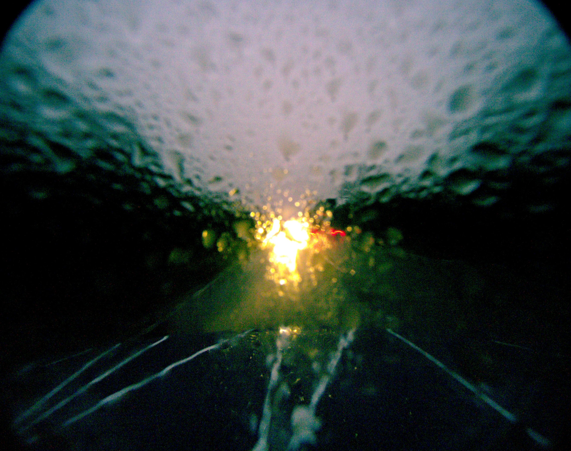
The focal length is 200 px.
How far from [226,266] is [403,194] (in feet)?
57.4

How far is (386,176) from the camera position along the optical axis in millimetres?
32280

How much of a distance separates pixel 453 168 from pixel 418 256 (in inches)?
341

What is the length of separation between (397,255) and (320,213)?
8.99 meters

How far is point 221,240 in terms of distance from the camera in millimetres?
20731

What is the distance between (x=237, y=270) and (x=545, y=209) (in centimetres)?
1212

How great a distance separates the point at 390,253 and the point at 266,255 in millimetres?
6658

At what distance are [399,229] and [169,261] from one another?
18.5 meters

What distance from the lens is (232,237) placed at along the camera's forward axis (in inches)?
922

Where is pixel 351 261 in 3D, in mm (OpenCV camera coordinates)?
(2891, 1476, 8918)

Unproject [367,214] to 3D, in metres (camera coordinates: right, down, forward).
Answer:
(10.26, -1.71, 25.38)

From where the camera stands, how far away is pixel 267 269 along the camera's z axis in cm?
766

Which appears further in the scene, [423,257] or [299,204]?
[299,204]

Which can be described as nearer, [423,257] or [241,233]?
[423,257]

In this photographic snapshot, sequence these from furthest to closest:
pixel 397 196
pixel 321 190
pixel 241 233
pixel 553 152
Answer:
pixel 241 233 > pixel 397 196 > pixel 321 190 > pixel 553 152

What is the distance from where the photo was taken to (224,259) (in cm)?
1043

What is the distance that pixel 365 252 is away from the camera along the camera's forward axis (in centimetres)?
1121

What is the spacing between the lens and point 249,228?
33.9 meters

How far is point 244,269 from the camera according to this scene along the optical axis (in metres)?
7.69

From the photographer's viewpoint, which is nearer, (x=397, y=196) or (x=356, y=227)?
(x=397, y=196)

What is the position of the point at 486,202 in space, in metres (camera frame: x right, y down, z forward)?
(9.72, -1.23, 9.77)

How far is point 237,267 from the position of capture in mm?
8513

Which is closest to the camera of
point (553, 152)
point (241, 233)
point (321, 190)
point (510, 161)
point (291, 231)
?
point (553, 152)
